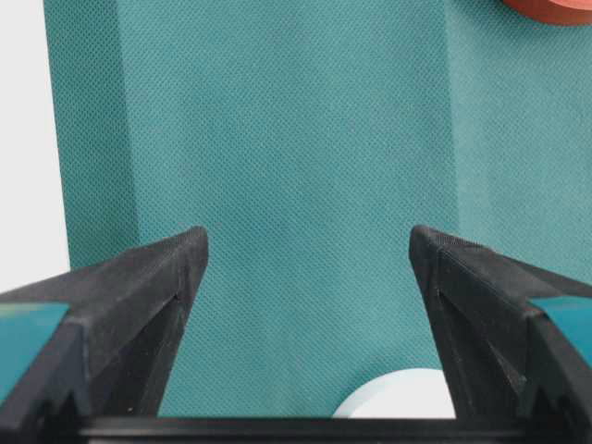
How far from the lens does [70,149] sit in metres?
0.211

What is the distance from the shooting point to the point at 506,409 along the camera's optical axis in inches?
4.71

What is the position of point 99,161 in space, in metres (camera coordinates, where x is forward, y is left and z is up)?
(0.211, 0.067, 0.020)

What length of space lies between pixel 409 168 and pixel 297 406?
0.094m

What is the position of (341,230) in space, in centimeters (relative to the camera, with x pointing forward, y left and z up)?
(21.2, -2.0, -0.5)

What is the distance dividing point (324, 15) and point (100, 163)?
0.096m

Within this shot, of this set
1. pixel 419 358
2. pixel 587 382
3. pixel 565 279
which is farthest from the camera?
pixel 419 358

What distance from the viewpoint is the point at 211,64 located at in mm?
212

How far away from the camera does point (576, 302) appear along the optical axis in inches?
3.79

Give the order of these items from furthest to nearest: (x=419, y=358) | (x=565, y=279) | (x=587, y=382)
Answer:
(x=419, y=358)
(x=565, y=279)
(x=587, y=382)

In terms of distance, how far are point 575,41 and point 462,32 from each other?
41mm

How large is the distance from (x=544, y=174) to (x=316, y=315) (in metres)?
0.096

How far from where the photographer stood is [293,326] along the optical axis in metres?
0.211

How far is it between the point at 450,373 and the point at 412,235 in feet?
0.135

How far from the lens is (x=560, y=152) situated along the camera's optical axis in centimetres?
21.1

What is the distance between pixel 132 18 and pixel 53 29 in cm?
2.9

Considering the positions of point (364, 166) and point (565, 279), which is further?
point (364, 166)

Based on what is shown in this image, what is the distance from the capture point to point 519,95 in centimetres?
21.1

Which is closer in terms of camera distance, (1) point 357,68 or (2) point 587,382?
(2) point 587,382

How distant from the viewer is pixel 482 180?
0.211 metres

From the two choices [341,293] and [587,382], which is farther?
[341,293]

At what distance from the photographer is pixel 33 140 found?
17.2cm

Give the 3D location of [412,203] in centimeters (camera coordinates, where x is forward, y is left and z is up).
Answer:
(21.1, -4.5, 0.5)
